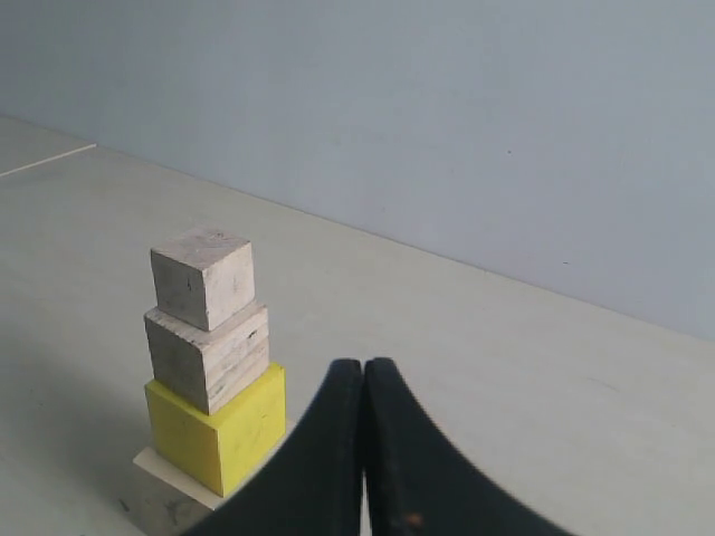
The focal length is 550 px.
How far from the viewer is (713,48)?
0.507m

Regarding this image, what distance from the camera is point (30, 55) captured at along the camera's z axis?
98.8 centimetres

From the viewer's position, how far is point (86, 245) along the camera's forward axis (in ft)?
2.324

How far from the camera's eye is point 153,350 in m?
0.315

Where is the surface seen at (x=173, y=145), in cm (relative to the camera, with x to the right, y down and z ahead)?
(-30.1, -16.4, 91.2)

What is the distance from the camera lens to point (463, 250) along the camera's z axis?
730mm

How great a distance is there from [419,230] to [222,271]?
48.3 cm

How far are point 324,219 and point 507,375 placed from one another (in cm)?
36.9

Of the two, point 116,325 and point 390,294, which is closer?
point 116,325

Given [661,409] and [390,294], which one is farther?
[390,294]

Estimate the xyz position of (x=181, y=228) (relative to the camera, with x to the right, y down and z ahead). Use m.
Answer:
(-0.242, -0.023, 0.765)

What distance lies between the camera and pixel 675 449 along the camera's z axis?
0.491m

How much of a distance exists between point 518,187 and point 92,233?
1.805 feet

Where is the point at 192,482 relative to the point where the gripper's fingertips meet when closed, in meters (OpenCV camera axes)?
(-0.102, 0.113, 0.222)

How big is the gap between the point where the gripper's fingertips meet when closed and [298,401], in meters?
0.405

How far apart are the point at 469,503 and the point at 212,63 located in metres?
0.816

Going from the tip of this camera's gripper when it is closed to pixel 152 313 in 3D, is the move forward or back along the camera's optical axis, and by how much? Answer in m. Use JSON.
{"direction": "forward", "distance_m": 0.191}

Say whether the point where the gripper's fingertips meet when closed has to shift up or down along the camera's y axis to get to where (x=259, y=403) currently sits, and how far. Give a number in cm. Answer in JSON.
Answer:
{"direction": "down", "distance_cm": 6.4}

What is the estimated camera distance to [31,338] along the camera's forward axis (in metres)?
0.553

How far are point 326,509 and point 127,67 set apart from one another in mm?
947

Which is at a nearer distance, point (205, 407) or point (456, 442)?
point (205, 407)

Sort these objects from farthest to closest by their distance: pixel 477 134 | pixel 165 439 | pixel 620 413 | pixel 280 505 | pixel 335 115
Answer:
pixel 335 115, pixel 477 134, pixel 620 413, pixel 165 439, pixel 280 505

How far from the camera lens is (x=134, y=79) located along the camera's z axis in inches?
34.95

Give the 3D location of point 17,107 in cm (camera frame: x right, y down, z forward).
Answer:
(-65.6, -26.6, 107.7)

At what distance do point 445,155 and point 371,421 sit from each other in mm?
614

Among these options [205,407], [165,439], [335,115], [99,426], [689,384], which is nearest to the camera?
[205,407]

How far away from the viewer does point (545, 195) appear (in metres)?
0.643
